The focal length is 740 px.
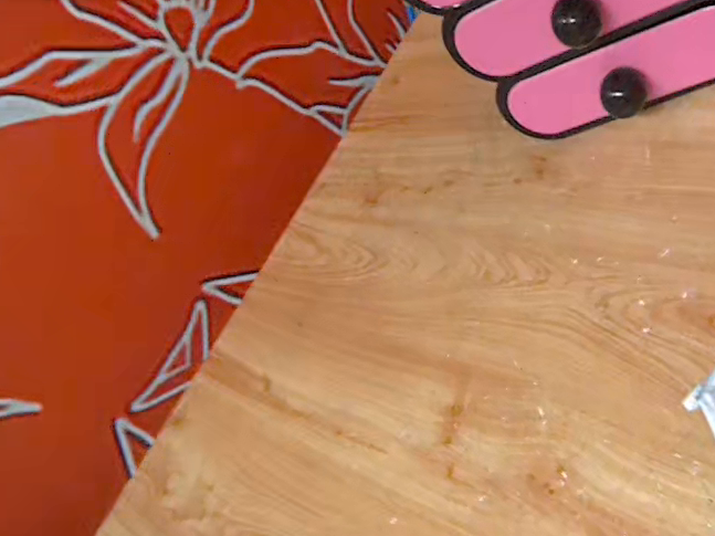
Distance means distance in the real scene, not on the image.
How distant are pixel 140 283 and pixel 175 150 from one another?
11.8 centimetres

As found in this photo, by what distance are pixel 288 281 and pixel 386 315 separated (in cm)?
14.9

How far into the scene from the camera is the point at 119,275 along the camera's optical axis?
760 millimetres

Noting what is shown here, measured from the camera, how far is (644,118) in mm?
474

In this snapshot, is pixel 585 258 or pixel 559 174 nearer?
pixel 585 258

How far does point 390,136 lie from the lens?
0.708 metres

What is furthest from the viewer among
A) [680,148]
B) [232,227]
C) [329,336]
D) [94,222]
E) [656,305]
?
[232,227]

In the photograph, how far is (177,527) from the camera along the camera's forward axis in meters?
0.616

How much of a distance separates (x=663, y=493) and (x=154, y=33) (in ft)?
1.970

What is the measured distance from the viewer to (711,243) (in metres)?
0.381

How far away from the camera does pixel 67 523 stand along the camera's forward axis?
2.502 feet

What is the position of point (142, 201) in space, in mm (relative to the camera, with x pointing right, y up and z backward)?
(-179, 57, -761)

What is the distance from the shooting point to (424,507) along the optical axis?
44.4 cm

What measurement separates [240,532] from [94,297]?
0.281 m

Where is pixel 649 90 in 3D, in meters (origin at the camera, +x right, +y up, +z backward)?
(0.190, 0.110, -0.456)

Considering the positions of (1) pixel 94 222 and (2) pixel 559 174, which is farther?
(1) pixel 94 222

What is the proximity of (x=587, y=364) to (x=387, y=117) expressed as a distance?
0.389m

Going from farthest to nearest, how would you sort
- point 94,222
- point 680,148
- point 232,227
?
point 232,227 > point 94,222 > point 680,148

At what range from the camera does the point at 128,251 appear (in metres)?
0.761

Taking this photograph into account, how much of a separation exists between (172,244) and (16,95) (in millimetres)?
165

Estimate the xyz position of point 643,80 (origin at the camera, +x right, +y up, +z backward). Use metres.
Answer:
(0.184, 0.115, -0.451)

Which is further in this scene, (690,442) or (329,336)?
(329,336)

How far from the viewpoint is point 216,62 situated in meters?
0.778
